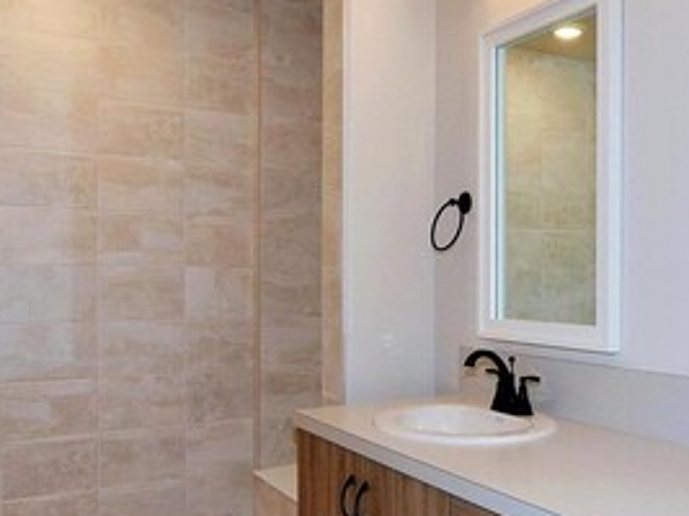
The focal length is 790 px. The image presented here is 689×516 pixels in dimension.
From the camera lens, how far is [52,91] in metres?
3.15

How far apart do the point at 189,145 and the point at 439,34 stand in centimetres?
113

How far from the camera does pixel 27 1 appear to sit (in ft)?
10.3

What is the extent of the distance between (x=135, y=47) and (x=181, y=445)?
1505 millimetres

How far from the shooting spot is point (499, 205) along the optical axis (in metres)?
2.37

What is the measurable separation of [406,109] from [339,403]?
0.98 meters

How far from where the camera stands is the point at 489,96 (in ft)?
7.89

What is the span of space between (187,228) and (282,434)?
0.91 metres

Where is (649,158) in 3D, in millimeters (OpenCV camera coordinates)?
(712, -235, 1771)

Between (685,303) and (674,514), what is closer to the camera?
(674,514)

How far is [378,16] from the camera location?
264 cm

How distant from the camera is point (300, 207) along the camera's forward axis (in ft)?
11.2

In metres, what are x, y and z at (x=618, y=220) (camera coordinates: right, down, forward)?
(0.67, -0.09, 1.85)

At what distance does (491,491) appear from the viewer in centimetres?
135

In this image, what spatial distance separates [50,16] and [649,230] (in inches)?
91.4

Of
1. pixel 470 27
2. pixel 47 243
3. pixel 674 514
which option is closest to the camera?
pixel 674 514

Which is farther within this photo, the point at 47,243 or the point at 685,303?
the point at 47,243

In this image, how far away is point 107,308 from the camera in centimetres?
316

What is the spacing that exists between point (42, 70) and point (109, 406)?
1.21m

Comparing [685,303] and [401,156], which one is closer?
[685,303]

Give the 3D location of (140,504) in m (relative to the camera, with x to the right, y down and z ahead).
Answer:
(-0.74, 0.94, 3.17)

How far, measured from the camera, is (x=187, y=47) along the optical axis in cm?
333

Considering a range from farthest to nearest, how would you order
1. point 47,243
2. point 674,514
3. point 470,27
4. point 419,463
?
point 47,243, point 470,27, point 419,463, point 674,514
